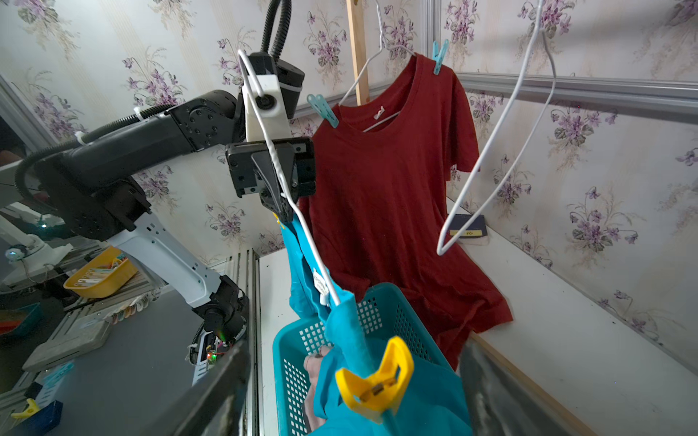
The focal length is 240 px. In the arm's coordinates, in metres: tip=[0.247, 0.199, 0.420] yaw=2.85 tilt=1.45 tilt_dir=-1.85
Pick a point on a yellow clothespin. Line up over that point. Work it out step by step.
Yellow clothespin: pixel (384, 385)
Where the gripper would land: (356, 366)
Offset right in the image: about 0.011 m
Offset up in the image: about -0.005 m
Image right, in the arm's axes = (cos(yaw), sin(yaw)) = (cos(2.85), sin(2.85)) = (-0.958, 0.287)
Image up, in the arm's axes = (-sin(yaw), cos(yaw)) = (-0.287, -0.958)
Move = offset right * image right + offset up * image up = 0.011 * (-0.958, 0.287) + (-0.005) * (-0.287, -0.958) = (-0.009, 0.008) m
Goal = tip + move = (0.247, 0.199) + (-0.009, 0.008) = (0.238, 0.207) m
Distance to move = sqrt((-0.009)^2 + 0.008^2) = 0.012 m
Already lined up (within 0.02 m)? 0.012 < 0.02, so yes
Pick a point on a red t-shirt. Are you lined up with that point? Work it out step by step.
Red t-shirt: pixel (376, 215)
Where the gripper would land: (356, 366)
Offset right in the image: about 0.020 m
Offset up in the image: about 0.352 m
Image right, in the arm's axes = (cos(yaw), sin(yaw)) = (cos(2.85), sin(2.85)) = (-0.958, 0.287)
Image up, in the arm's axes = (-sin(yaw), cos(yaw)) = (-0.287, -0.958)
Move = offset right * image right + offset up * image up = 0.020 * (-0.958, 0.287) + 0.352 * (-0.287, -0.958) = (-0.120, -0.331) m
Goal = tip + move = (0.247, 0.199) + (-0.120, -0.331) = (0.127, -0.132) m
Distance to move = sqrt((-0.120)^2 + (-0.331)^2) = 0.352 m
Lined up (within 0.02 m)? 0.352 >= 0.02, so no
